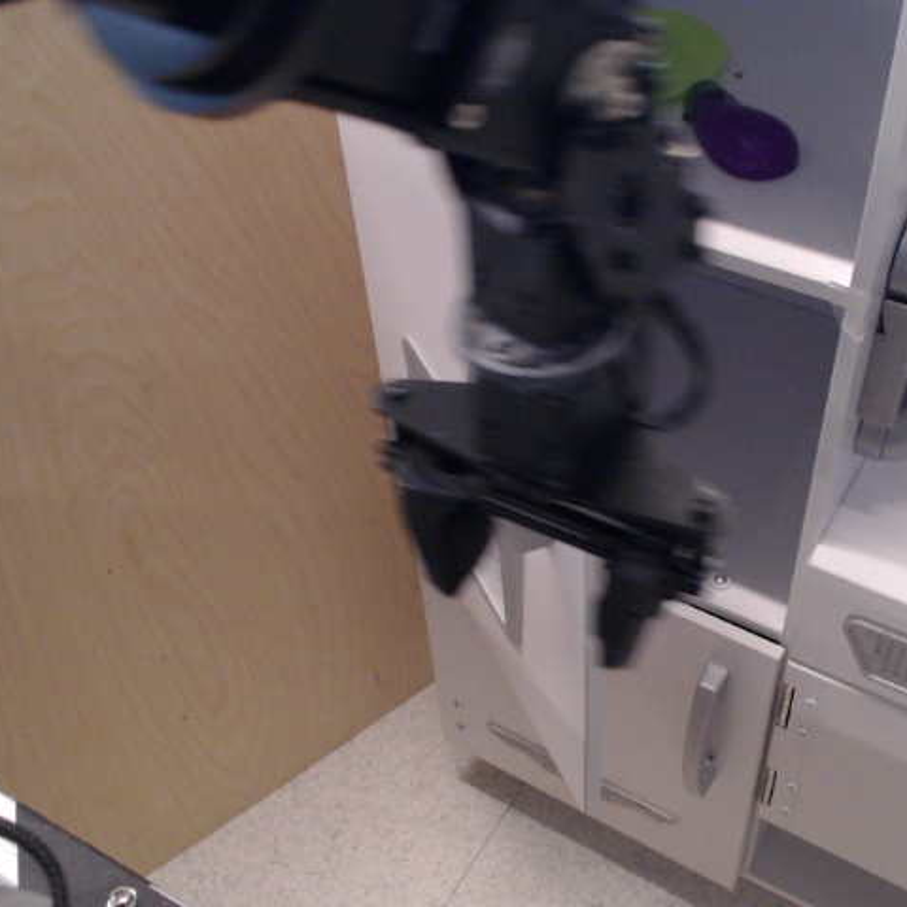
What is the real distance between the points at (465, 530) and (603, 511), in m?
0.051
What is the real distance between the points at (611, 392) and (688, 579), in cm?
5.4
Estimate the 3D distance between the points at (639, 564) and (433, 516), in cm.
6.3
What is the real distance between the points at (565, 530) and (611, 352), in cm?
6.9
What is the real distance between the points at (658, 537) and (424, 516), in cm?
7.0
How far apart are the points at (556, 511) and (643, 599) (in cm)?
3.4
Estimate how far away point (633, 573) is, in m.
0.294
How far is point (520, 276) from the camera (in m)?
0.247
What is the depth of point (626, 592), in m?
0.301
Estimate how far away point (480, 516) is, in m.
0.348
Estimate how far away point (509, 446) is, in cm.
28.9
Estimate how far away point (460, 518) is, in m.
0.335
